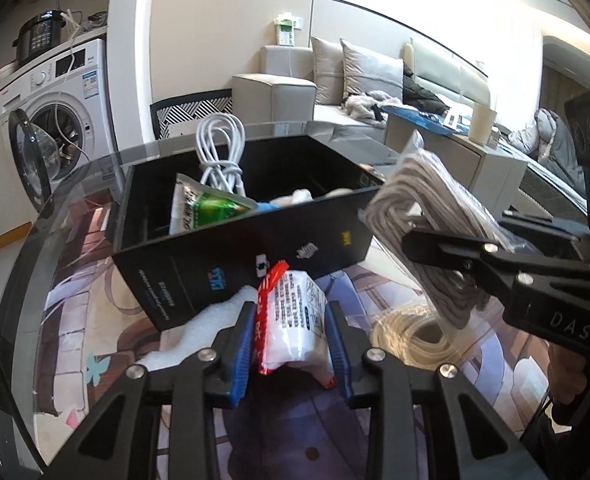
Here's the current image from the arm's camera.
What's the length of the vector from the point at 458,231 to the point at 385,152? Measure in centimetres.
40.9

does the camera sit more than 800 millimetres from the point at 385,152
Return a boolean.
false

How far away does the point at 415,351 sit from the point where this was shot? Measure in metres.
0.127

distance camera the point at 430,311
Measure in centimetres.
14.3

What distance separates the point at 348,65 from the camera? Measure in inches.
44.9

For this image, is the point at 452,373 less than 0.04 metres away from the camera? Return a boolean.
false

